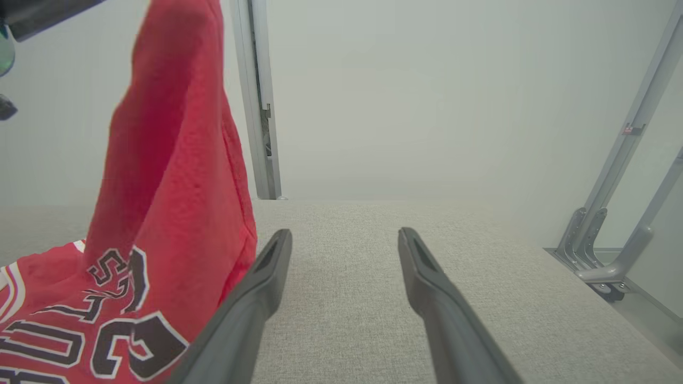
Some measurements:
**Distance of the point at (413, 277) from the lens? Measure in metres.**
0.082 metres

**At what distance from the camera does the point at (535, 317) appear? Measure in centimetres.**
24.9 centimetres

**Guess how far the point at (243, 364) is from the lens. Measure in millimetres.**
63 millimetres

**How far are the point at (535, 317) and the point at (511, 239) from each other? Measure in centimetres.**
16.0 centimetres

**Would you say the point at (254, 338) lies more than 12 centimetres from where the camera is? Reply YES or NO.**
NO

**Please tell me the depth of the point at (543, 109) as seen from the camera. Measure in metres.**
0.684 metres

